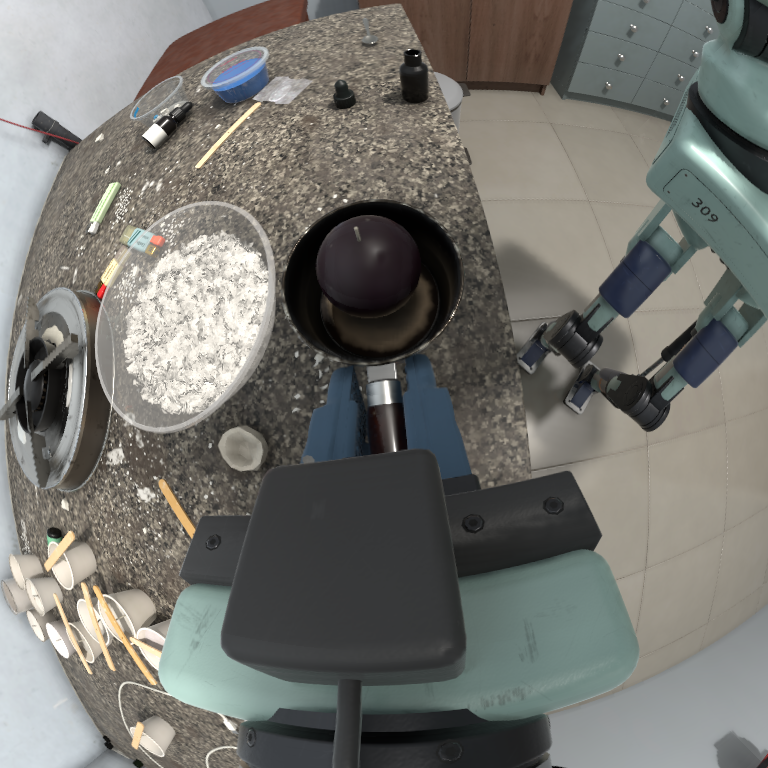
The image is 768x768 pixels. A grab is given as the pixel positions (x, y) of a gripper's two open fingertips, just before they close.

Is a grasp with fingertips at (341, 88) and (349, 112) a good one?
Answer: Yes

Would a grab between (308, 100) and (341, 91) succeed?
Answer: No

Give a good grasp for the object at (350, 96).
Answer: [[328, 104], [362, 95]]

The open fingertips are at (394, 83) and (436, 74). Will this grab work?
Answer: Yes

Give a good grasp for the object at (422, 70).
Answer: [[389, 79], [439, 77]]

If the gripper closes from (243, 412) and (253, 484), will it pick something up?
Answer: Yes

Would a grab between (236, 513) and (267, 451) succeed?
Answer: No

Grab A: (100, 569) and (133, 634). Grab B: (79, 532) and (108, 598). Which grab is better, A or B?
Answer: A

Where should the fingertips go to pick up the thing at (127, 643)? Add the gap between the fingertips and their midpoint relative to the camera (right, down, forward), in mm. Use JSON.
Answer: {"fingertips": [[109, 569], [133, 637]], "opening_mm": 81, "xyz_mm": [-273, 229, 223]}

